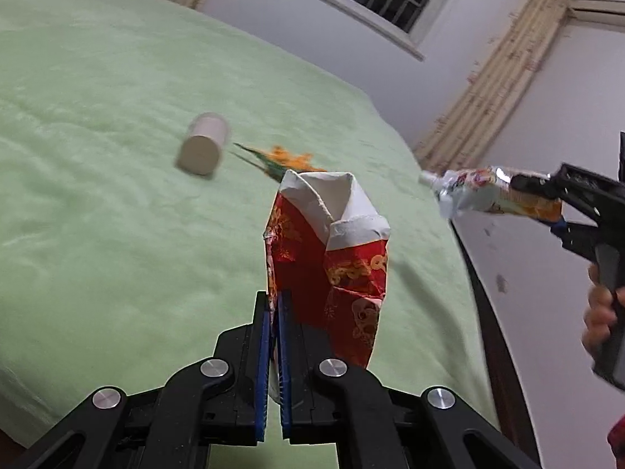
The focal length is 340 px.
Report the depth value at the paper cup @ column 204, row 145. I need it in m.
0.347 m, roughly.
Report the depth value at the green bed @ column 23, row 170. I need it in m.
0.232 m, roughly.
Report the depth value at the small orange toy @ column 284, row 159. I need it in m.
0.442 m, roughly.
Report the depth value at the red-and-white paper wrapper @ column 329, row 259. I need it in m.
0.114 m, roughly.
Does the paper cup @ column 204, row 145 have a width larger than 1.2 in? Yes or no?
Yes.
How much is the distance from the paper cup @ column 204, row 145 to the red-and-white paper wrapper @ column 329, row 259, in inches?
Estimated: 10.5 in.
